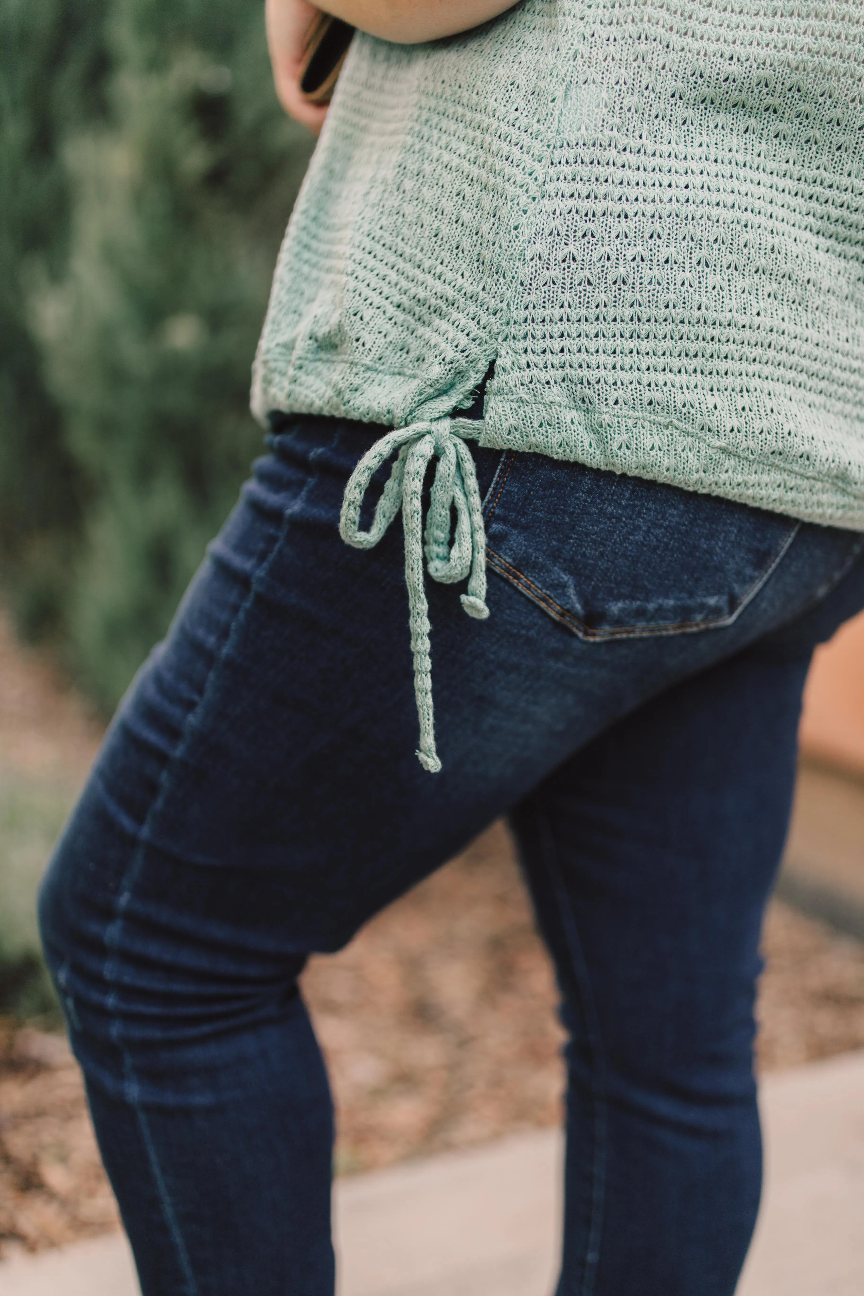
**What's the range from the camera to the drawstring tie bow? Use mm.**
approximately 858 millimeters

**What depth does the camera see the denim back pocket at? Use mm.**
approximately 867 millimeters

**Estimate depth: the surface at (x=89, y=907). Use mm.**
approximately 927 millimeters

